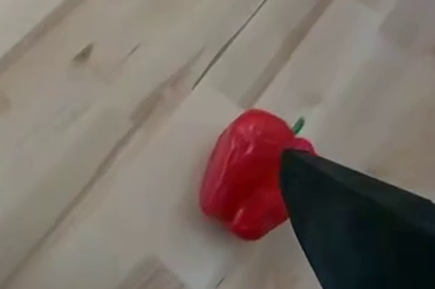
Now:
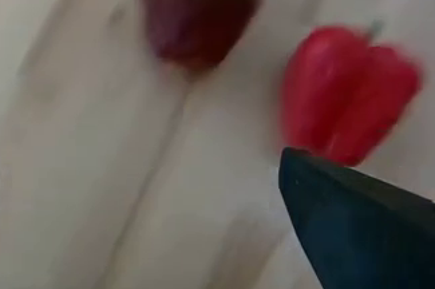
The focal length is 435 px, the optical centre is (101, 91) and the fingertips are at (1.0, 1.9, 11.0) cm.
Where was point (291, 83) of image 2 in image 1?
[216, 155]
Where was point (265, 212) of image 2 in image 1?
[166, 265]
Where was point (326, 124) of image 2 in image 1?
[236, 198]
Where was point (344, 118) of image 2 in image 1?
[252, 197]
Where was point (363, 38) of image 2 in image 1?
[288, 127]
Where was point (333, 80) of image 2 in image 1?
[252, 160]
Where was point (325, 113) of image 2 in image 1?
[238, 187]
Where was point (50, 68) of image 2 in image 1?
[10, 84]
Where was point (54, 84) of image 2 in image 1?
[9, 99]
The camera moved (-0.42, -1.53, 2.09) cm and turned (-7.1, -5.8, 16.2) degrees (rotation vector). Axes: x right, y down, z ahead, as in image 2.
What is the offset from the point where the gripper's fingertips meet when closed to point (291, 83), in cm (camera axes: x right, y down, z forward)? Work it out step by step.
In image 1: (216, 155)
Lens distortion: small
Corrected for the turn = (216, 155) rotated by (7.1, 5.8, -16.2) degrees = (269, 61)
Shift in x = 269 - 291 = -22 px
Pixels from centre = 269 - 101 = 168 px
Depth = (focal length * move right - pixels from centre * move ahead) / shift = (435 * (-0.42) - 168 * 2.09) / (-22) = (-182.7 - 351.12) / (-22) = -533.82 / (-22) = 24.3 cm
Right of the camera = (x - centre x) * depth / focal length = (291 - 101) * 24.3 / 435 = 10.6 cm
Down from the camera = (y - centre y) * depth / focal length = (83 - 91) * 24.3 / 435 = -0.4 cm
Offset = (right, down, depth) - fingertips = (10.6, -0.4, 24.3) - (1.0, 1.9, 11.0) = (9.6, -2.3, 13.3) cm
Would closing now pinch that exact spot? no
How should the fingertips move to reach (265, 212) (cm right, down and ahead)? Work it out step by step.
In image 1: (166, 265)
Lens distortion: small
Corrected for the turn = (166, 265) rotated by (7.1, 5.8, -16.2) degrees = (246, 179)
Shift in y = 179 - 212 = -33 px
Pixels from centre = 179 - 91 = 88 px
Depth = (focal length * move down - pixels from centre * move ahead) / shift = (435 * (-1.53) - 88 * 2.09) / (-33) = (-665.55 - 183.92) / (-33) = -849.47 / (-33) = 25.7 cm
Right of the camera = (x - centre x) * depth / focal length = (265 - 101) * 25.7 / 435 = 9.7 cm
Down from the camera = (y - centre y) * depth / focal length = (212 - 91) * 25.7 / 435 = 7.1 cm
Offset = (right, down, depth) - fingertips = (9.7, 7.1, 25.7) - (1.0, 1.9, 11.0) = (8.7, 5.2, 14.7) cm
Would closing now pinch that exact spot? no
